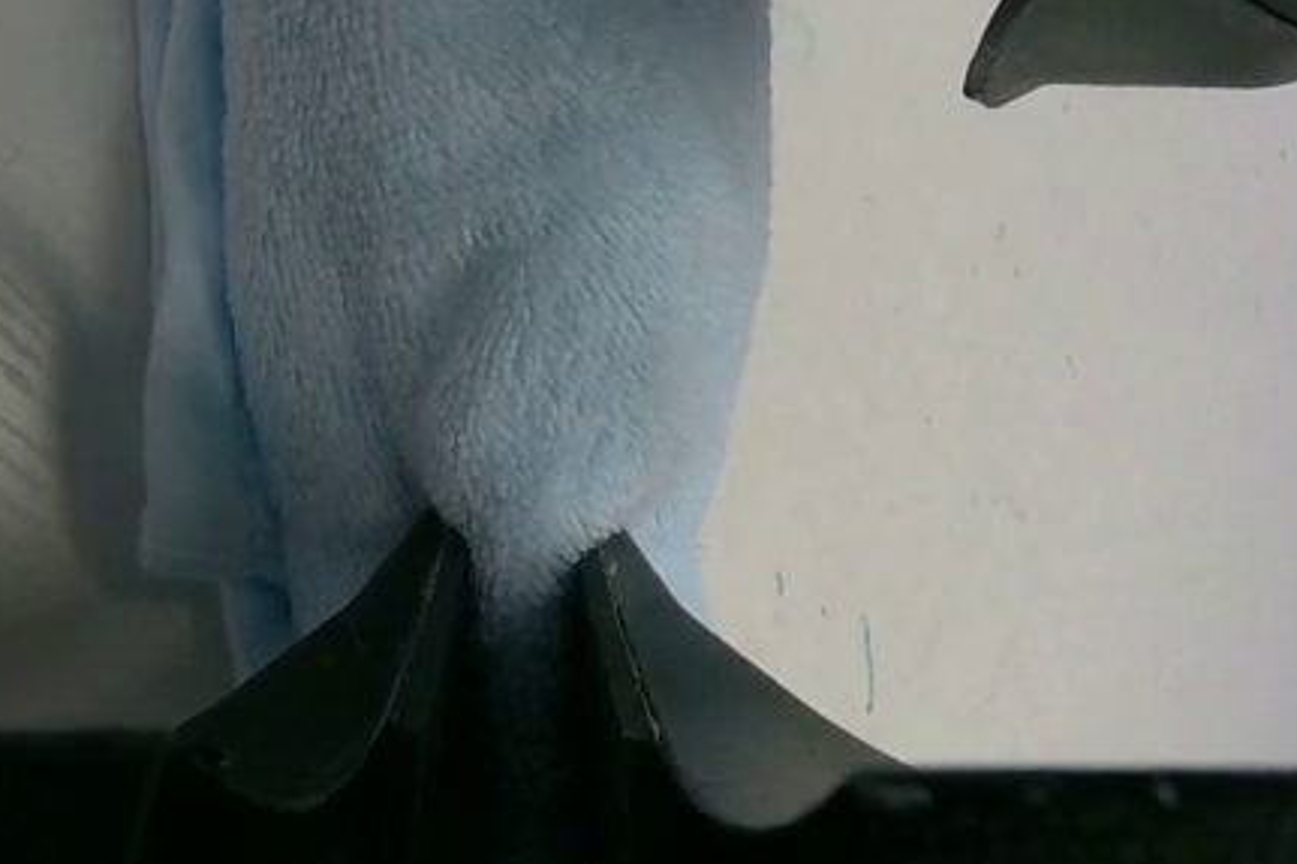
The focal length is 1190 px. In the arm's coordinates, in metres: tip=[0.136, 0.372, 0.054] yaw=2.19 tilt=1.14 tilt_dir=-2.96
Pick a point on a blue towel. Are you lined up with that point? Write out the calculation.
Blue towel: at (458, 1)
Spot straight below the gripper: (326, 532)
Gap right in the picture ≈ -0.019 m, ignoring height (the point only appears right of the landing spot because of the viewpoint)
Gap up in the picture ≈ 0.061 m
Picture right, in the arm's axes = (cos(yaw), sin(yaw)) = (cos(2.19), sin(2.19)) = (-0.580, 0.814)
Picture up, in the arm's axes = (-sin(yaw), cos(yaw)) = (-0.814, -0.580)
Move = gap right * picture right + gap up * picture up = -0.019 * (-0.580, 0.814) + 0.061 * (-0.814, -0.580) = (-0.039, -0.051) m
New position = tip + move = (0.136, 0.372) + (-0.039, -0.051) = (0.097, 0.321) m
Length of the move = sqrt((-0.039)^2 + (-0.051)^2) = 0.064 m
Lined up (within 0.02 m)? 0.064 >= 0.02, so no
